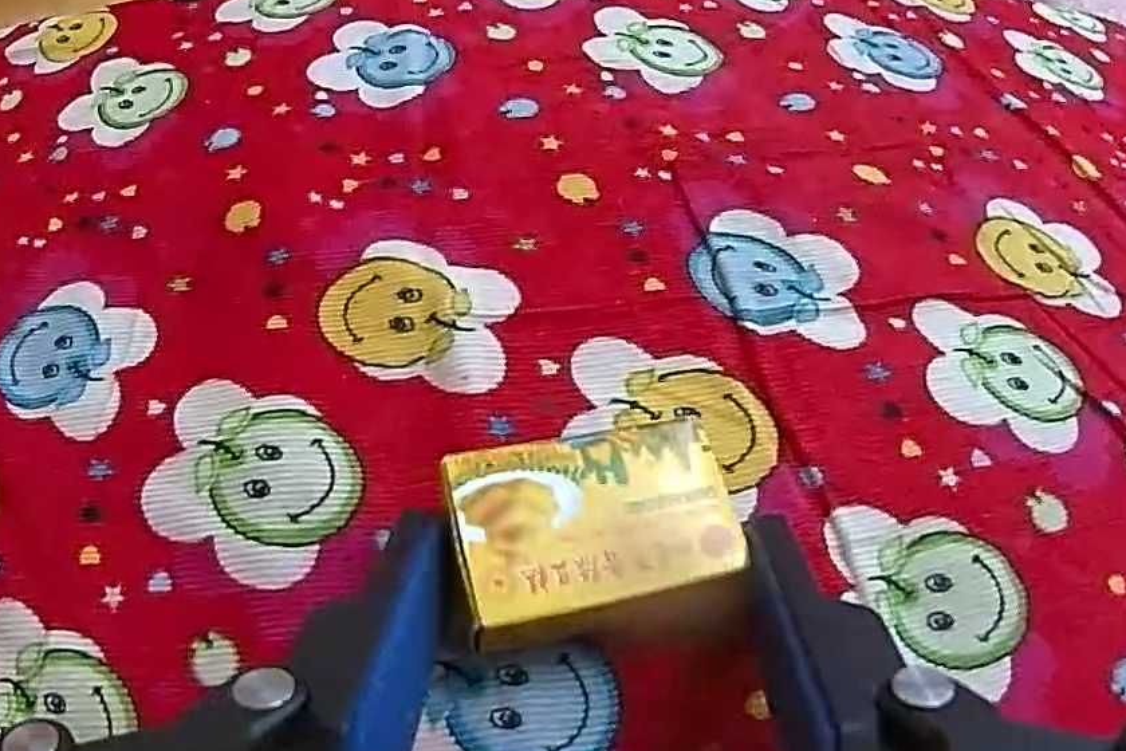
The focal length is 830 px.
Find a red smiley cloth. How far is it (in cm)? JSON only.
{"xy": [349, 184], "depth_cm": 17.6}
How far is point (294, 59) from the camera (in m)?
0.203
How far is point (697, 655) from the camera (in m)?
0.118
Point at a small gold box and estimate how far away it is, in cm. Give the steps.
Pixel: (593, 541)
Edge pixels: (453, 555), (732, 500)
Span in pixels = sqrt((732 - 453)^2 + (555 - 500)^2) = 284 px
Actual span: about 3.9 cm
Distance from the camera = focal length * actual span / span in pixels = 830 * 3.9 / 284 = 11.4 cm
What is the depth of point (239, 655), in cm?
10.8
